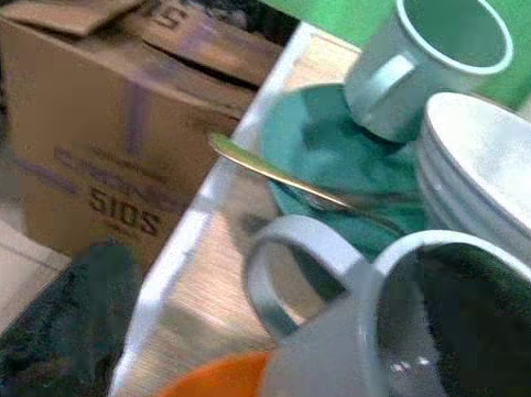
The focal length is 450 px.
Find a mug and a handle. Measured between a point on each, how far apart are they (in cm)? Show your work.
Mug: pixel (425, 61), depth: about 25.3 cm
Handle: pixel (398, 68), depth: about 25.0 cm
Offset across the image: about 1.7 cm
Depth offset = 25.3 - 25.0 = 0.3 cm
Straight-line distance = sqrt(offset across the image^2 + depth offset^2) = sqrt(1.7^2 + 0.3^2) = 1.7 cm
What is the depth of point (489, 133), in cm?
25.8
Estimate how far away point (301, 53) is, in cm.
41.8
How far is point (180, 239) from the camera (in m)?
0.240
